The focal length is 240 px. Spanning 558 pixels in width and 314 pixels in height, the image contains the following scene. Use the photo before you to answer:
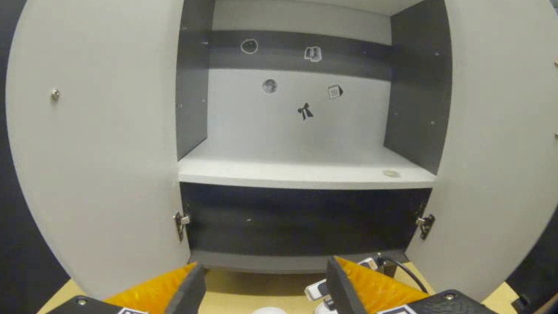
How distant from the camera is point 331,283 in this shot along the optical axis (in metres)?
0.134

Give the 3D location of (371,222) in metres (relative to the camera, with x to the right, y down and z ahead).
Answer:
(0.248, 0.199, 0.576)

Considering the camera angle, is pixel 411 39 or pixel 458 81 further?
pixel 411 39

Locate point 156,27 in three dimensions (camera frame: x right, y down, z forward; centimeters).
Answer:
(-15.9, -19.3, 23.8)

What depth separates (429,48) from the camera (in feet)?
1.376

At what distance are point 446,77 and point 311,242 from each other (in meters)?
0.503

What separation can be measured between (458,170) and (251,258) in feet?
1.458

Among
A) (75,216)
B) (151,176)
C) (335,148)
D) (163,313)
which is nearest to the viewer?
(163,313)

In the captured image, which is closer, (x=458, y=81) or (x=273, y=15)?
(x=458, y=81)

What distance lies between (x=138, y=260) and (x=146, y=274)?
37mm

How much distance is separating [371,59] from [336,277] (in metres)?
0.637

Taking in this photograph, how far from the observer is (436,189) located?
404 millimetres

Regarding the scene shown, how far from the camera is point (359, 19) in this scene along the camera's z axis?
0.536 metres

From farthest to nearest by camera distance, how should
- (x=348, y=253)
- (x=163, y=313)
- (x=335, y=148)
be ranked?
(x=335, y=148) → (x=348, y=253) → (x=163, y=313)

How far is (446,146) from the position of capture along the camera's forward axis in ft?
1.279

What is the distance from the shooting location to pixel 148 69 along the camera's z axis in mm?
251

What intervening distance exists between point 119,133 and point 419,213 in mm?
556

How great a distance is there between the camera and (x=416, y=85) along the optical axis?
0.489 metres

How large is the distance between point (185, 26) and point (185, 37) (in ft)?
0.086

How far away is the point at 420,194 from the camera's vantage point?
45.2 cm

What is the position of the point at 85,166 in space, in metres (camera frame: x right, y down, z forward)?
(-0.172, 0.012, 0.160)

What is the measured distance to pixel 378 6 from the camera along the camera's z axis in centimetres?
50.0

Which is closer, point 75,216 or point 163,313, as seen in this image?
point 163,313
